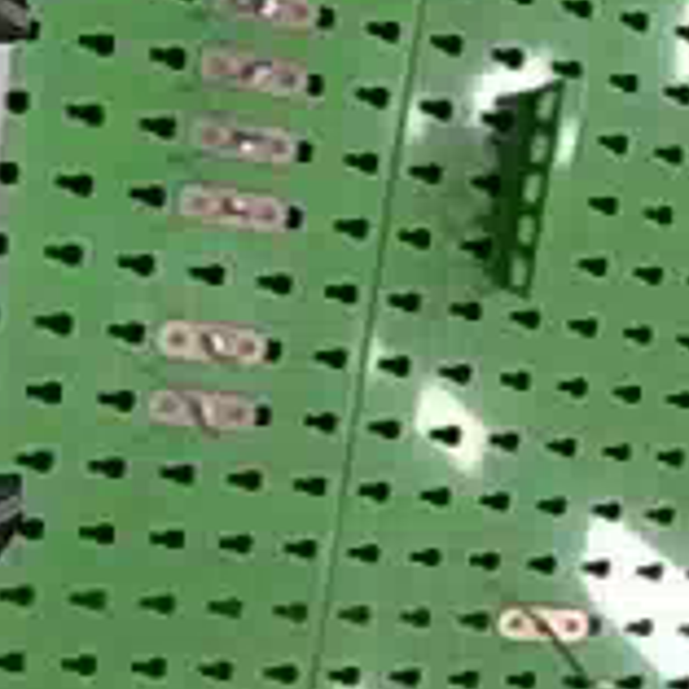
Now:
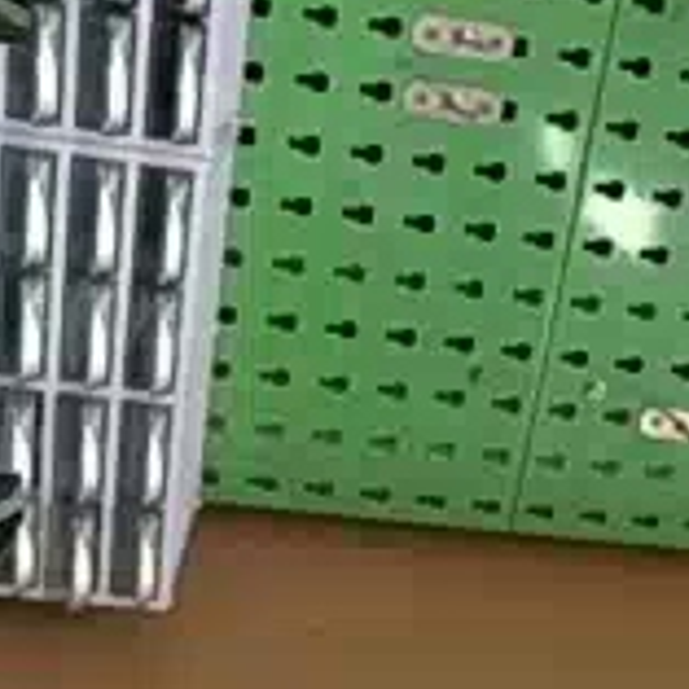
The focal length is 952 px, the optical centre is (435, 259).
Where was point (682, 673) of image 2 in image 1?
out of view
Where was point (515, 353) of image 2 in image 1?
[279, 675]
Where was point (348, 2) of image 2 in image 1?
[86, 307]
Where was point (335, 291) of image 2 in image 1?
[71, 622]
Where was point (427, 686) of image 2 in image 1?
out of view
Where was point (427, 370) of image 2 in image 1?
out of view
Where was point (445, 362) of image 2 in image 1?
out of view
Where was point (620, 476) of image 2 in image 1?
out of view
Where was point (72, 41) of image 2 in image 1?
out of view
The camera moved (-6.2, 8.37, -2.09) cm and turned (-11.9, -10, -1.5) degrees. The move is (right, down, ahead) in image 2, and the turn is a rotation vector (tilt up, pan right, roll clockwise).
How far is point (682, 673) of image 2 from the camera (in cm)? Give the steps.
Match in image 1: out of view, so can't triangulate
Depth by eye: about 74.1 cm
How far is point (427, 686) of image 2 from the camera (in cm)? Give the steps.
Match in image 1: out of view, so can't triangulate
Depth by eye: about 68.5 cm
